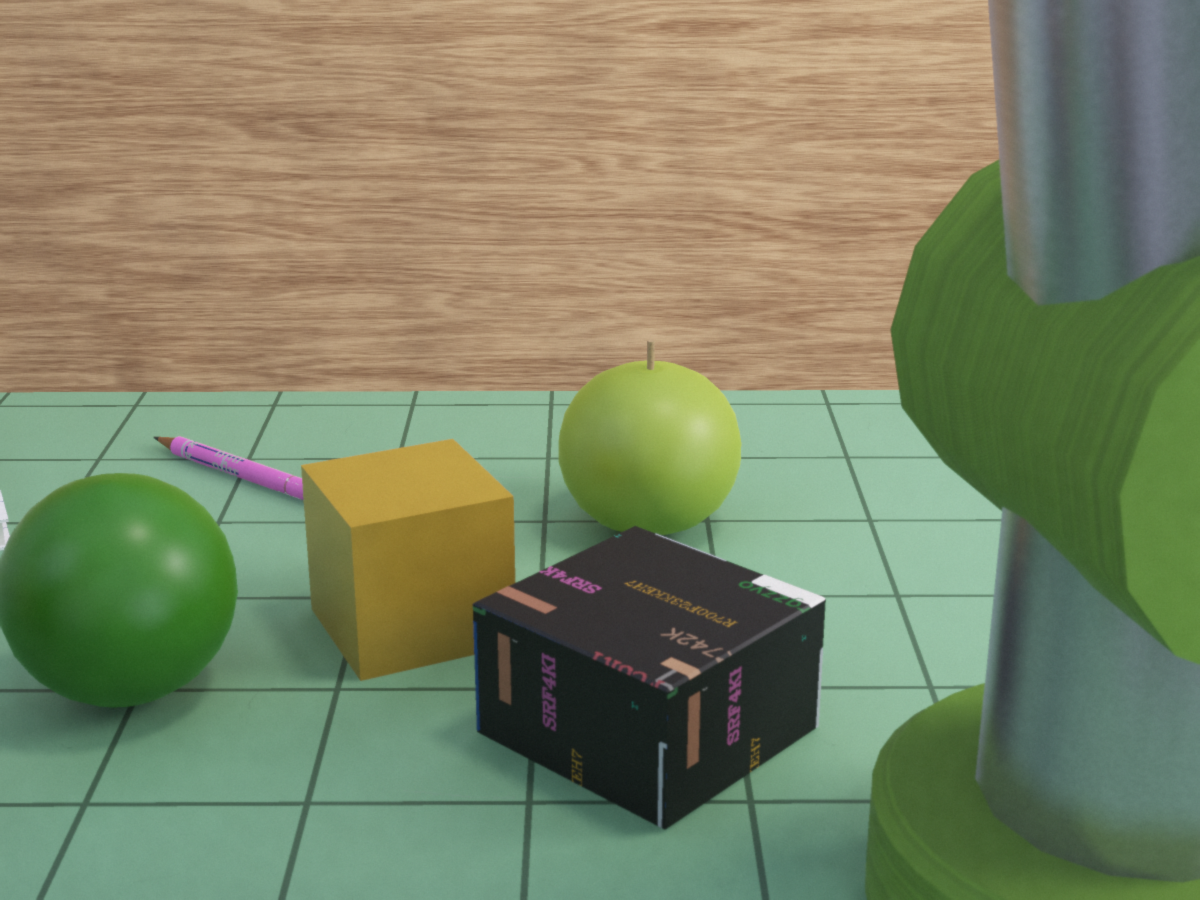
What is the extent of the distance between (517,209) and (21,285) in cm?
30.3

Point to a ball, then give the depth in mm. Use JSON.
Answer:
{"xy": [116, 589], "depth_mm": 454}

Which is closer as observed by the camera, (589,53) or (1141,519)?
(1141,519)

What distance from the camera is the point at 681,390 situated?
1.878 feet

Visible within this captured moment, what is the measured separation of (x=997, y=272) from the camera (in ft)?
1.137

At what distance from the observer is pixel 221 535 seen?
1.597 feet

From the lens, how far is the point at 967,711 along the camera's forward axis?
42.2 centimetres

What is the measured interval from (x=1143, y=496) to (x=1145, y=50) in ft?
0.254

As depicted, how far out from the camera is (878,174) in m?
1.000

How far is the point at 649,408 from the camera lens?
56.6 centimetres

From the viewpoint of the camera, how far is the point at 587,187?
100.2 cm

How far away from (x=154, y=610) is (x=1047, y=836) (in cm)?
23.9

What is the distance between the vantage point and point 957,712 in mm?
421

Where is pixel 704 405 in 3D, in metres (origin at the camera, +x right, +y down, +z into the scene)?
(0.035, -0.015, 0.573)

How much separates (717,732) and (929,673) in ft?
0.317

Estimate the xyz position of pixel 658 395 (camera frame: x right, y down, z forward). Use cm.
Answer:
(2.0, -1.8, 56.9)

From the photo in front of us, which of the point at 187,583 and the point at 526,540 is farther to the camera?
the point at 526,540

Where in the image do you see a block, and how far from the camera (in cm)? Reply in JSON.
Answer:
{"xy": [405, 553], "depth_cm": 49.6}
